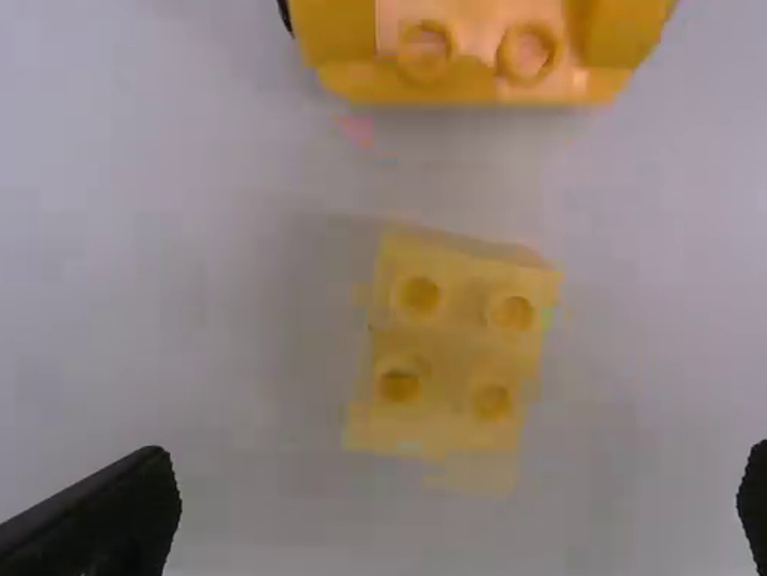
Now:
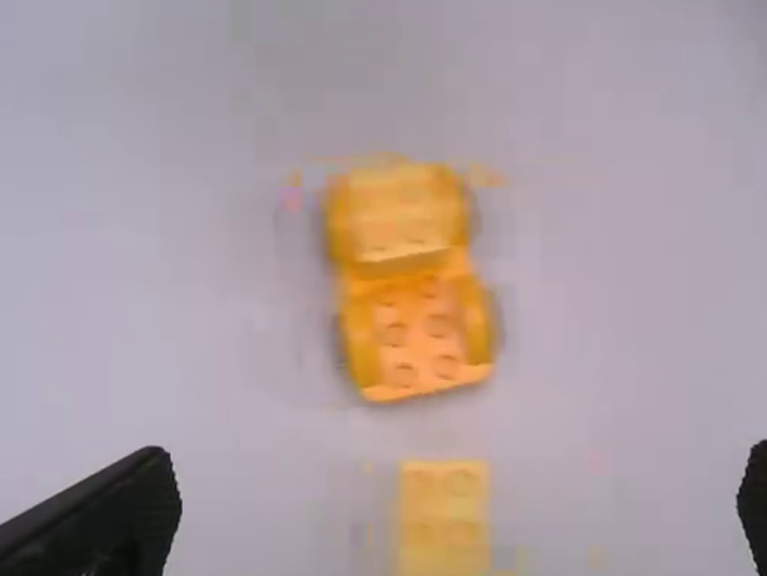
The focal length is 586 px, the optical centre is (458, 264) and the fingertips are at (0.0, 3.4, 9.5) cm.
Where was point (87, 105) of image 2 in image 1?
out of view
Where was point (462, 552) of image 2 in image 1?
[476, 426]
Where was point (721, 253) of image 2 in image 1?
out of view
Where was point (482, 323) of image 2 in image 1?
out of view
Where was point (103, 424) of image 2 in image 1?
out of view
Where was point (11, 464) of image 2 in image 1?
out of view
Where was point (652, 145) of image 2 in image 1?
out of view
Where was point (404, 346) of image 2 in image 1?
out of view
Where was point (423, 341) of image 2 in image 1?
out of view
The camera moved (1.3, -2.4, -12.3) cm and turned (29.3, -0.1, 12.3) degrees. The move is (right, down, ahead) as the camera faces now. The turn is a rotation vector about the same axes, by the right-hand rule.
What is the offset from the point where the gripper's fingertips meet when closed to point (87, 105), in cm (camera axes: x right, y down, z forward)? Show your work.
Same point in image 1: out of view, so can't triangulate
Depth: about 26.7 cm
Right of the camera: about -17.1 cm
Down from the camera: about -7.3 cm
From the fingertips = (right, down, depth) - fingertips = (-17.1, -7.3, 26.7) - (0.0, 3.4, 9.5) = (-17.1, -10.7, 17.2) cm
If I closed now, would that point be between the fingertips? no
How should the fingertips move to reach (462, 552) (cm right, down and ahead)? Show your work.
Same point in image 1: (476, 426)
Lens distortion: small
With the camera's turn undone = (476, 426) rotated by (-29.3, 0.1, -12.3) degrees = (570, 830)
Parallax in y = 830 - 552 = 278 px
Pixels from centre = 830 - 264 = 566 px
Depth = (focal length * move down - pixels from centre * move ahead) / parallax = (586 * (-2.4) - 566 * (-12.3)) / 278 = (-1406.4 - (-6961.8)) / 278 = 5555.4 / 278 = 20.0 cm
Right of the camera = (x - centre x) * depth / focal length = (462 - 458) * 20.0 / 586 = 0.1 cm
Down from the camera = (y - centre y) * depth / focal length = (552 - 264) * 20.0 / 586 = 9.8 cm
From the fingertips = (right, down, depth) - fingertips = (0.1, 9.8, 20.0) - (0.0, 3.4, 9.5) = (0.1, 6.4, 10.5) cm
If I closed now, would that point be between the fingertips? no
